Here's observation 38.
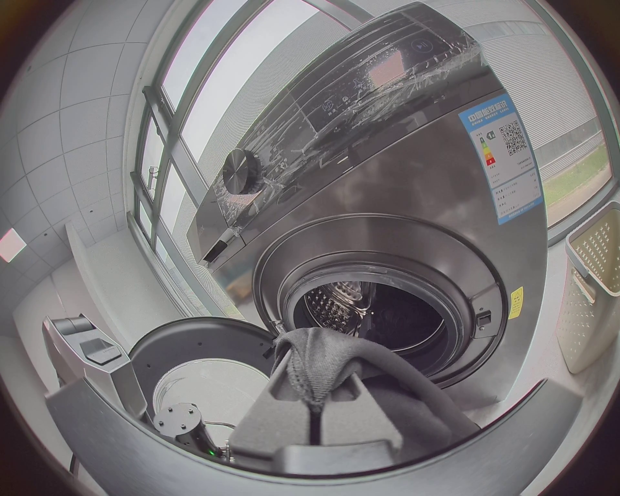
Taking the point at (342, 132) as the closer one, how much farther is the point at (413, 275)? The point at (413, 275) is farther by 0.047 metres.
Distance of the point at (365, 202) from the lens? Roughly 0.160 metres.
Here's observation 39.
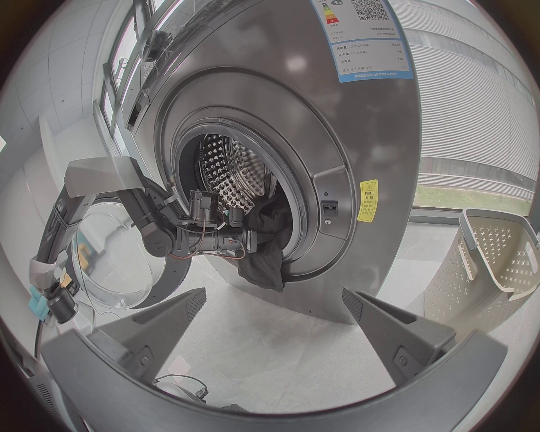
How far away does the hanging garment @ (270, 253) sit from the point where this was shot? 0.315 metres from the camera.
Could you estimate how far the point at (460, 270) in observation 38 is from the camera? Depth: 0.149 metres.
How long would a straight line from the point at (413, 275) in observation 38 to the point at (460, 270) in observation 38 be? I get 0.056 metres.
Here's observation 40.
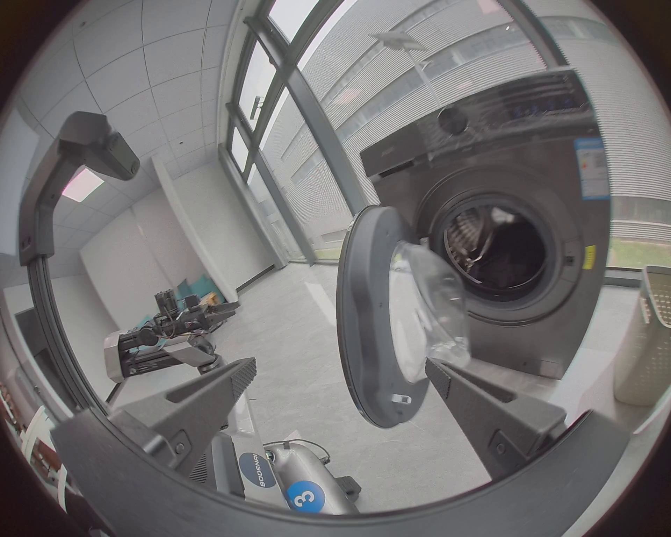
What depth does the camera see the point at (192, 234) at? I'd say 2.192 metres.
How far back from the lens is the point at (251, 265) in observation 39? About 0.351 metres from the camera.
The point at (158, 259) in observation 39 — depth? It's 0.329 metres away.
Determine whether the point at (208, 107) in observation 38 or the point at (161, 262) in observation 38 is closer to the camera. It's the point at (208, 107) in observation 38.
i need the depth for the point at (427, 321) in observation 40 Approximately 0.307 metres.
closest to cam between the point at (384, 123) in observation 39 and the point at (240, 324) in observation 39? The point at (384, 123) in observation 39 is nearer.
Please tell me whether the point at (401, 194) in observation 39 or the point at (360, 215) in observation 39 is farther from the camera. Probably the point at (360, 215) in observation 39.
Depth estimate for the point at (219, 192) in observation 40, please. I'd estimate 3.014 metres.
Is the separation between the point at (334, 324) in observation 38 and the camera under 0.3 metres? No.
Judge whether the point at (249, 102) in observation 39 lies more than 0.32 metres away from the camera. No.
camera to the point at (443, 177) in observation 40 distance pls The camera is 0.353 metres from the point at (443, 177) in observation 40.
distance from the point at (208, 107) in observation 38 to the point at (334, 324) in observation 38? Straight line: 1.540 metres.
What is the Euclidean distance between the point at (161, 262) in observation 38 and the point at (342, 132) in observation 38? Looks like 3.796 metres.
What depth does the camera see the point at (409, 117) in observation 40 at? Its depth is about 0.807 metres.
